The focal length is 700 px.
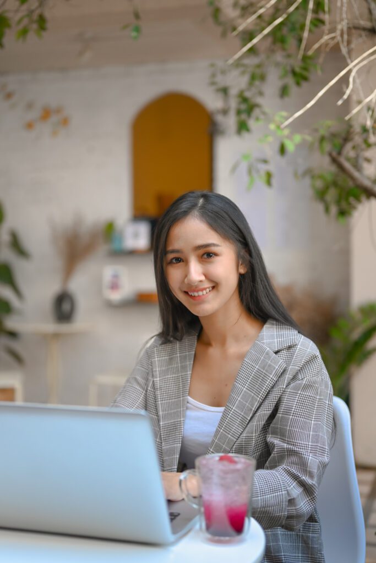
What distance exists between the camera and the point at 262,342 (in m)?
1.53

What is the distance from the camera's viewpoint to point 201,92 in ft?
17.9

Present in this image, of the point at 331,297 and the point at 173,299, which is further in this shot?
the point at 331,297

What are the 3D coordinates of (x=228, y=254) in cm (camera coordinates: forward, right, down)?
(154, 9, -6)

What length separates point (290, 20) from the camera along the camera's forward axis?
252 centimetres

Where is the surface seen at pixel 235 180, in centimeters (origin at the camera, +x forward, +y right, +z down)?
(534, 36, -77)

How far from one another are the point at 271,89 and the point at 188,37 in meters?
0.76

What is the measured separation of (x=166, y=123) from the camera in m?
5.55

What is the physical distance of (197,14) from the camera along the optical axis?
14.7 ft

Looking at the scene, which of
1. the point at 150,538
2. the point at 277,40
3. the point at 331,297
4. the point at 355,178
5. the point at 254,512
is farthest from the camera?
the point at 331,297

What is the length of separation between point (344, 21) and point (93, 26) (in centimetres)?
350

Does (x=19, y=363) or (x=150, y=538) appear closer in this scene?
(x=150, y=538)

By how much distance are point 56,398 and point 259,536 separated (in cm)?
507

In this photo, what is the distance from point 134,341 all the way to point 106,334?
0.25m

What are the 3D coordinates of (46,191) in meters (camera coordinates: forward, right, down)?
(5.89, -1.19, -0.76)

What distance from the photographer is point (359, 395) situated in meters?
4.54

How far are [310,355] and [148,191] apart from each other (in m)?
4.27

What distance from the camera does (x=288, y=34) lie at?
8.55 ft

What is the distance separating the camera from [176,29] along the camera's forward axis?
4820 millimetres

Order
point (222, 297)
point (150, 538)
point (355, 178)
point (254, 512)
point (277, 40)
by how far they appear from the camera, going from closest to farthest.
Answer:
point (150, 538) < point (254, 512) < point (222, 297) < point (355, 178) < point (277, 40)

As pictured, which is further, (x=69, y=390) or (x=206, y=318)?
(x=69, y=390)

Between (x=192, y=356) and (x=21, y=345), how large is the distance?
4.57 meters

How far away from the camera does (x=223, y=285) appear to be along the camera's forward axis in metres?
1.53
